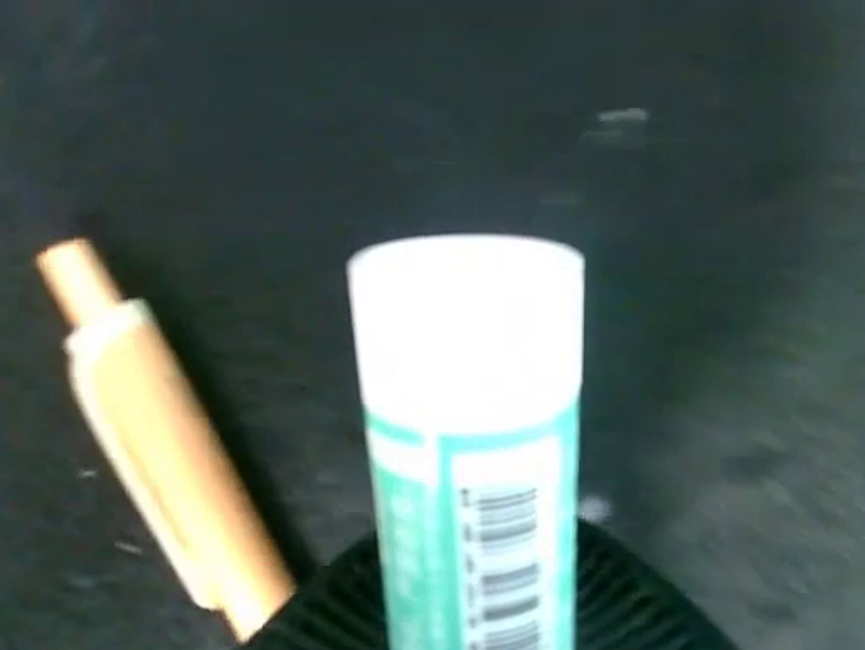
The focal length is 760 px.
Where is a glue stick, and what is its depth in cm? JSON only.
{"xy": [478, 455], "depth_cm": 7.7}
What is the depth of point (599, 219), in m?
0.14
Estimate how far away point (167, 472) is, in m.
0.13
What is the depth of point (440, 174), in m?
0.14
